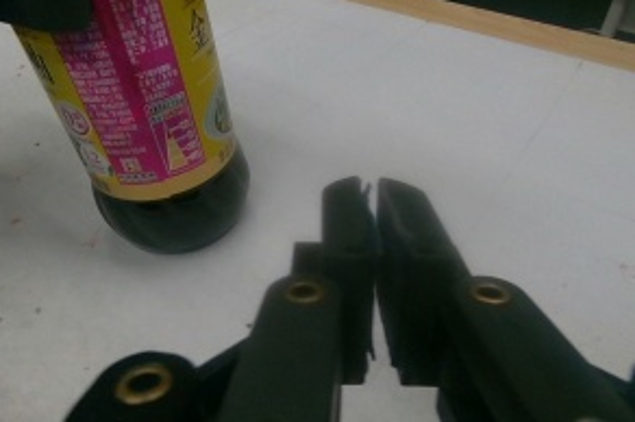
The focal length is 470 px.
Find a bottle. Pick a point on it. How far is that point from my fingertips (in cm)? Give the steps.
Where the fingertips would meet: at (365, 219), depth ≈ 11.0 cm
Bottle: at (148, 107), depth ≈ 15.2 cm
Forward = object depth - fingertip depth = 15.2 - 11.0 = 4.2 cm
Right of the fingertips ≈ -6.7 cm
Down from the fingertips ≈ -3.5 cm
Straight-line distance = √(forward² + right² + down²) = √(4.2² + (-6.7)² + (-3.5)²) = 8.6 cm
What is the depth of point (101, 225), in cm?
21.5
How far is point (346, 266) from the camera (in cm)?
7.7
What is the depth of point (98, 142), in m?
0.158
